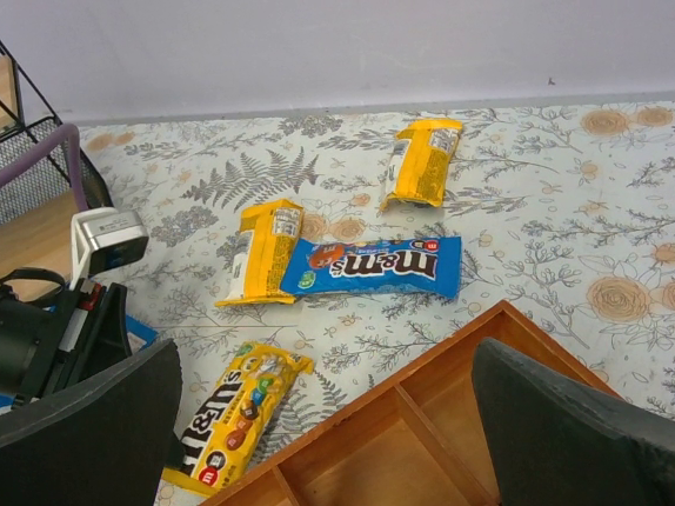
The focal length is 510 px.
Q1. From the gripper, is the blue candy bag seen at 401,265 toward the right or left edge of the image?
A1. right

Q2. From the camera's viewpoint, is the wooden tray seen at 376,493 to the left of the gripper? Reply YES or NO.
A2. NO

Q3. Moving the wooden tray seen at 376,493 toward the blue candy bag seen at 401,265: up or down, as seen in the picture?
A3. up

